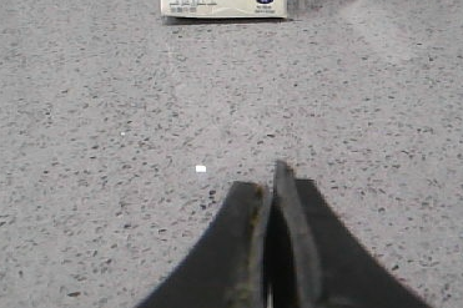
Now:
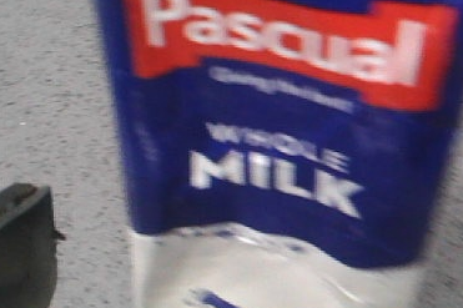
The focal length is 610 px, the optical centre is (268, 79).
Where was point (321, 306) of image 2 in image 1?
out of view
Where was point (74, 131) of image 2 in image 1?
out of view
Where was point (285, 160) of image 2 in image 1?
out of view
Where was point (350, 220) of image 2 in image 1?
out of view
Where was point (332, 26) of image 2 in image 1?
out of view
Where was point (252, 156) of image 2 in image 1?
out of view
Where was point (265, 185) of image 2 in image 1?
out of view
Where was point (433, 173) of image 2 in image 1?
out of view
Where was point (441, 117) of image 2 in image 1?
out of view
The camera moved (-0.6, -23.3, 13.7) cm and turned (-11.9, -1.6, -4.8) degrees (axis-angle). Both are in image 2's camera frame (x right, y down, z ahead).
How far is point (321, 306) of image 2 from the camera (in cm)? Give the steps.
Same point in image 1: out of view, so can't triangulate
Depth ≈ 14.9 cm
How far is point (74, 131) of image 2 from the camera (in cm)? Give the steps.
Same point in image 1: out of view, so can't triangulate
Depth ≈ 32.3 cm
